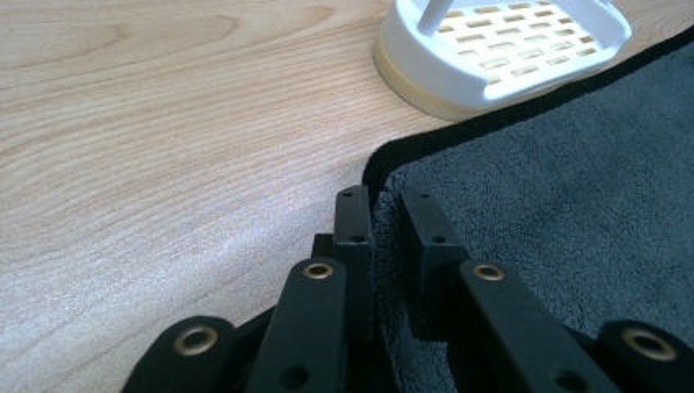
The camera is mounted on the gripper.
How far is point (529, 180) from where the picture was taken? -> 13.9 centimeters
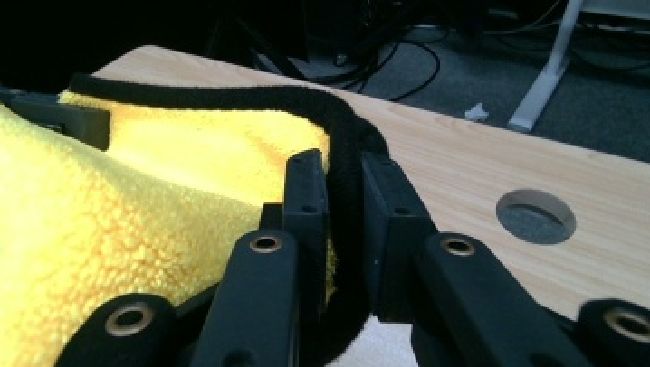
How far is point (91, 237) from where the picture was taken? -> 7.6 centimeters
